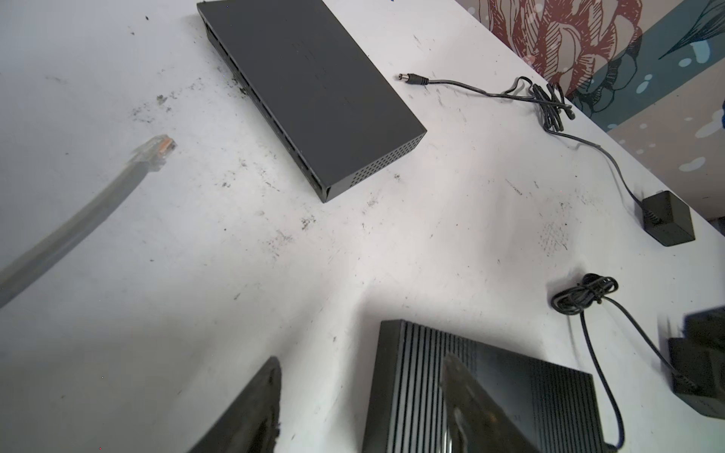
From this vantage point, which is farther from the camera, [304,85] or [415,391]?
[304,85]

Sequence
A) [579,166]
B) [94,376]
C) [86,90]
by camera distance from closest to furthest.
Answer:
[94,376]
[86,90]
[579,166]

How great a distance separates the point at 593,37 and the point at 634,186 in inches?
8.08

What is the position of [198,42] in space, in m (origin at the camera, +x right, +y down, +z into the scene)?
(-0.126, -0.131, 0.198)

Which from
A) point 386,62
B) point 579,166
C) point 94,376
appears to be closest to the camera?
point 94,376

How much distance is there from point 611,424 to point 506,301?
0.109 metres

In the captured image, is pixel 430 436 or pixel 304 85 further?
pixel 304 85

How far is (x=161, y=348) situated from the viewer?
4.89 inches

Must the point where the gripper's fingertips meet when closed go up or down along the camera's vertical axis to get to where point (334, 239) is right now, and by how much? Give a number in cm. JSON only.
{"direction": "up", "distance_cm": 4.0}

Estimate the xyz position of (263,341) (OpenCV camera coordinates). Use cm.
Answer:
(-5.3, 6.1, 13.9)

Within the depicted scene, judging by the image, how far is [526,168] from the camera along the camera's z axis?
0.886ft

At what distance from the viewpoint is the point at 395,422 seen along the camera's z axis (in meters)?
0.120

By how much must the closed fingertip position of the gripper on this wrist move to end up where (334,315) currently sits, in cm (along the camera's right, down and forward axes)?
(-1.5, 0.2, 6.1)

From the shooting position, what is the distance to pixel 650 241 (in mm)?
294

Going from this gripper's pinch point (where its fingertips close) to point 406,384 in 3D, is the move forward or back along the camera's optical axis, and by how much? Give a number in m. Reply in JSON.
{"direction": "forward", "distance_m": 0.035}

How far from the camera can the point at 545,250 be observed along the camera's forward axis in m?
0.234

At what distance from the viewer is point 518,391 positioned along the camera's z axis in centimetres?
14.7

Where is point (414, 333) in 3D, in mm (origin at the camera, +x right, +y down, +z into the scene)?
(29, 58, 140)

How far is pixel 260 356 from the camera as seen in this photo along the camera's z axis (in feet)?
0.446

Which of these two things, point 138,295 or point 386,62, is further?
point 386,62

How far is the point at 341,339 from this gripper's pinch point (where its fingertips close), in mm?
60

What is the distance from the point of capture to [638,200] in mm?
295

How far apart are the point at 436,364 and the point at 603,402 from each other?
165 mm

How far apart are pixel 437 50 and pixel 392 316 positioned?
0.952 feet

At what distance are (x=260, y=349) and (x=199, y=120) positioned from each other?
0.480 feet

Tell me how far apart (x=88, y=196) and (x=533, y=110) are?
0.423 meters

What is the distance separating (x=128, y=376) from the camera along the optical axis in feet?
0.385
